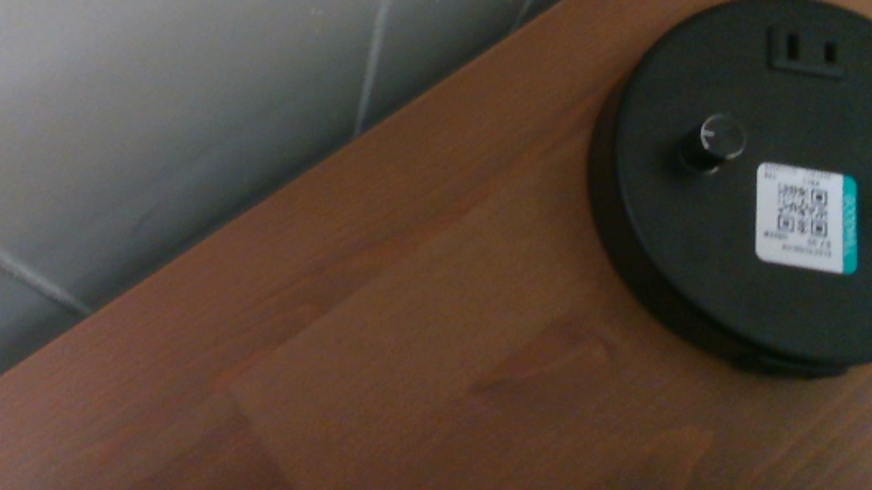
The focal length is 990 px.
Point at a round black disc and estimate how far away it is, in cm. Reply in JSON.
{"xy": [742, 189], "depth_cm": 30.9}
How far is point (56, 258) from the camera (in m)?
0.346
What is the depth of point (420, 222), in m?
0.325
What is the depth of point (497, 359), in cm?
31.4
